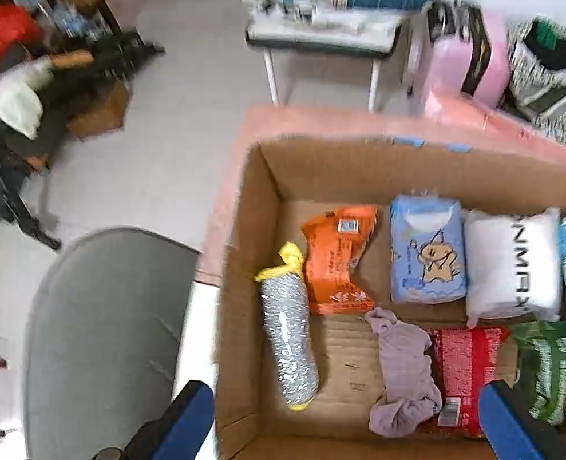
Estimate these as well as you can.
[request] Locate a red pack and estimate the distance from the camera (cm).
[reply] 462,368, 27 centimeters
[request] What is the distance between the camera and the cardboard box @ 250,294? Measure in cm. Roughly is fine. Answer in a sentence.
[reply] In camera coordinates, the cardboard box @ 250,294 has a depth of 31 centimeters.
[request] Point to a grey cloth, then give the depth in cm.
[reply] 402,374, 28 centimeters
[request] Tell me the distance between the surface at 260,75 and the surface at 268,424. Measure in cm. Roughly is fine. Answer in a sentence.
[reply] The real-world distance between the surface at 260,75 and the surface at 268,424 is approximately 150 centimeters.
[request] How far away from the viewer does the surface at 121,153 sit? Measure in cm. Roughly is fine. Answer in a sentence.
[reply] The range from the camera to the surface at 121,153 is 151 centimeters.
